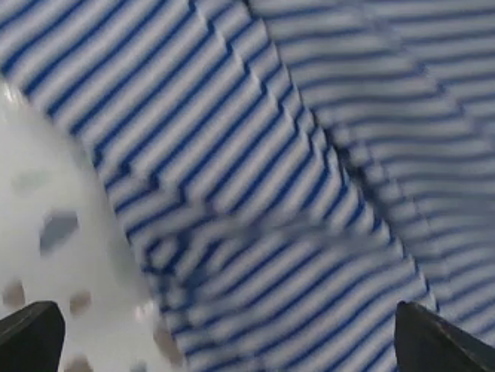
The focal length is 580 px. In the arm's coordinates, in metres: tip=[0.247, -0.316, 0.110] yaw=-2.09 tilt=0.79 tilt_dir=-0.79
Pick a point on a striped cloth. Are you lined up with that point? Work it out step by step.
Striped cloth: pixel (326, 69)
Going straight down, the gripper lands at: (179, 266)
Offset right in the picture ≈ 0.058 m
Offset up in the picture ≈ 0.077 m
Picture right, in the arm's axes = (cos(yaw), sin(yaw)) = (cos(-2.09), sin(-2.09)) = (-0.496, -0.868)
Picture up, in the arm's axes = (-sin(yaw), cos(yaw)) = (0.868, -0.496)
Move = offset right * picture right + offset up * picture up = 0.058 * (-0.496, -0.868) + 0.077 * (0.868, -0.496) = (0.038, -0.089) m
New position = tip + move = (0.247, -0.316) + (0.038, -0.089) = (0.285, -0.405) m
Distance to move = sqrt(0.038^2 + (-0.089)^2) = 0.097 m
Lined up (within 0.02 m)? 0.097 >= 0.02, so no
